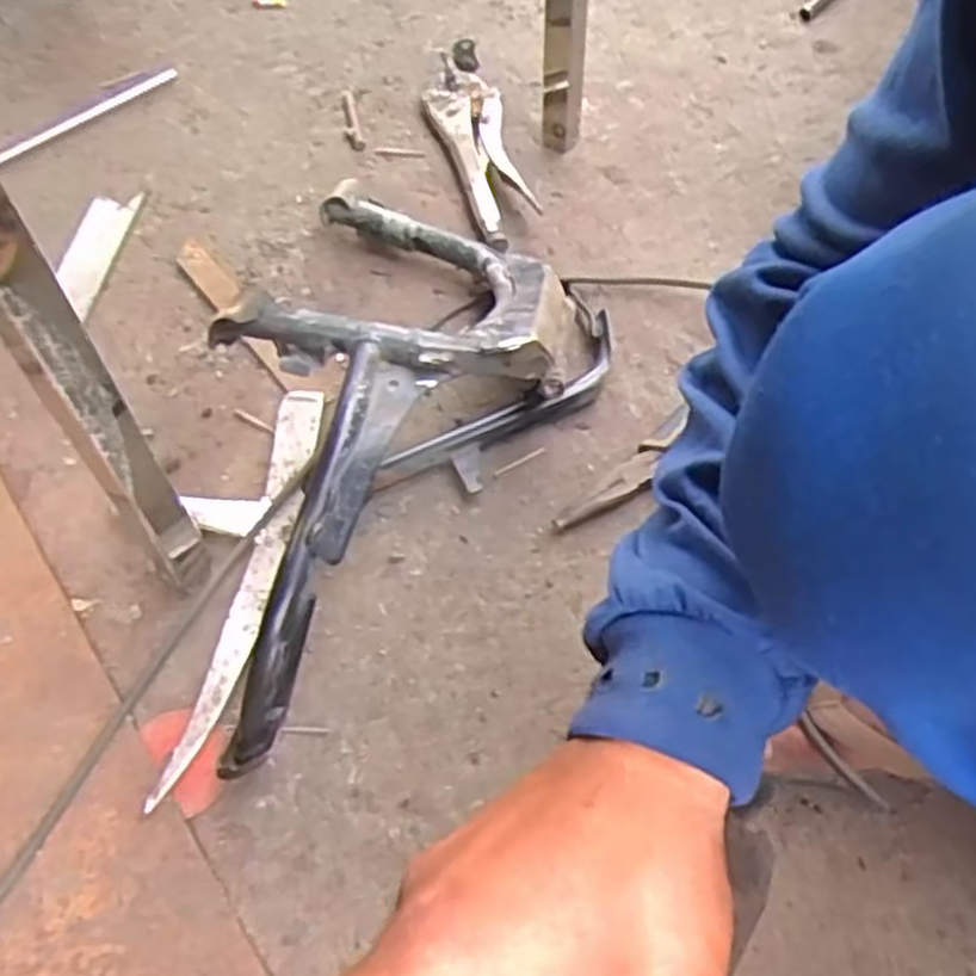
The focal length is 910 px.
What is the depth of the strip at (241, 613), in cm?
57.0
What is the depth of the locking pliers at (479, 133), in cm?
77.5
